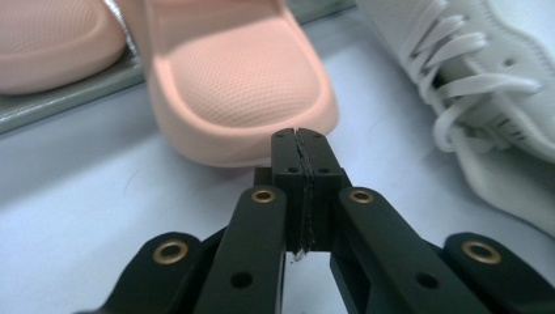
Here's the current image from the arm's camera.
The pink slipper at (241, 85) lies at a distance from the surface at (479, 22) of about 0.115 meters.
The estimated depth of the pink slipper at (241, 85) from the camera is 0.138 meters.
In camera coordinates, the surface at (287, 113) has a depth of 0.127 meters.
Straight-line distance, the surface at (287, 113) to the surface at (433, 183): 0.104 meters.
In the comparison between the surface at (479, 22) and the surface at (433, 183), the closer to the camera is the surface at (479, 22).
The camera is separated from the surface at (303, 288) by 0.127 meters.
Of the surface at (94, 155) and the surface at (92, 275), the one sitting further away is the surface at (94, 155).
